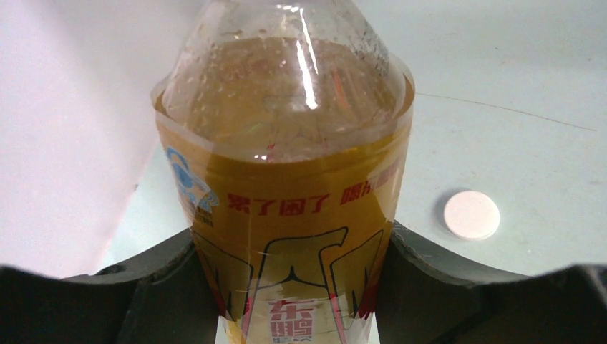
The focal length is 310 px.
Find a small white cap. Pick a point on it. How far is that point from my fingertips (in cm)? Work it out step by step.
Where the fingertips would meet: pixel (300, 209), depth: about 14.9 cm
Small white cap: pixel (471, 209), depth: about 24.3 cm
Forward = object depth - fingertip depth = 24.3 - 14.9 = 9.4 cm
Right of the fingertips: about 13.4 cm
Down from the fingertips: about 1.2 cm
Total distance = sqrt(forward^2 + right^2 + down^2) = sqrt(9.4^2 + 13.4^2 + 1.2^2) = 16.4 cm
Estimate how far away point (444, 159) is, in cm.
27.7
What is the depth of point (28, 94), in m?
0.476
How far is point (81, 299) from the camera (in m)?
0.047
